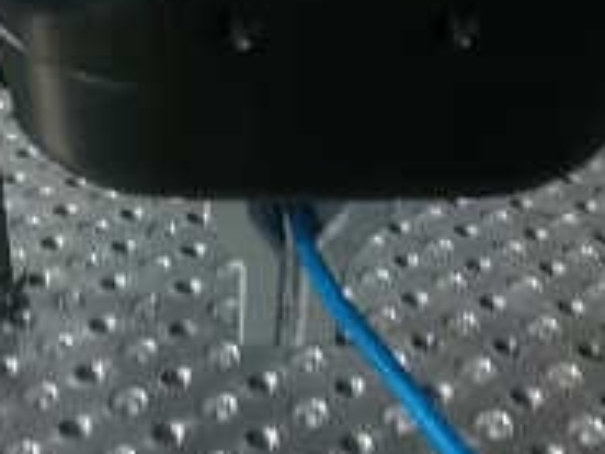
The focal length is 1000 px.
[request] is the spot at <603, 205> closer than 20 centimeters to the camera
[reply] no
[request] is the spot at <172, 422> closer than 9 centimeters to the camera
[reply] no
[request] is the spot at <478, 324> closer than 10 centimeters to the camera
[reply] no
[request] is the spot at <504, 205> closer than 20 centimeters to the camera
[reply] no
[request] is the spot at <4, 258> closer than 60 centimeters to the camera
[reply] yes
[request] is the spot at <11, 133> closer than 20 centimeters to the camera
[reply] no
